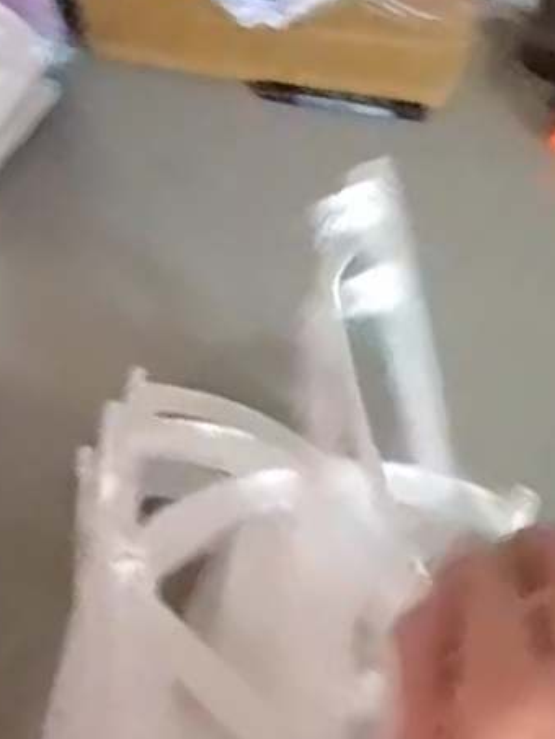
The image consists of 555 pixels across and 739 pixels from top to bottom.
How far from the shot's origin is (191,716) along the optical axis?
0.503 meters

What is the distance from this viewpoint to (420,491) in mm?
542

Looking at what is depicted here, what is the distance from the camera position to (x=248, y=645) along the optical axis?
52.3 cm

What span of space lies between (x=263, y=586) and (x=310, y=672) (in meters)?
0.048

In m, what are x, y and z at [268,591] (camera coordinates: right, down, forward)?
(-0.006, 0.111, 0.534)

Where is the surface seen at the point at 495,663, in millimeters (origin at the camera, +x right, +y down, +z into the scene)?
(66, 89, 333)

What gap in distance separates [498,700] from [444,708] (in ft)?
0.055

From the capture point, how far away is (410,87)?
755 millimetres

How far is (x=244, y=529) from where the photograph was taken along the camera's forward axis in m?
0.551

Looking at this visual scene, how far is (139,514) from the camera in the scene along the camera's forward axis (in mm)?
558

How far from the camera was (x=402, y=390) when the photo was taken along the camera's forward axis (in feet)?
1.264

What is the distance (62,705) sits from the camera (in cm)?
52.5

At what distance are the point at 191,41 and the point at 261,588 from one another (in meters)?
0.428

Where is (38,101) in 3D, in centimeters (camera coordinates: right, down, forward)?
(-17.6, -19.6, 69.9)

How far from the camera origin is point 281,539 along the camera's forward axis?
546mm
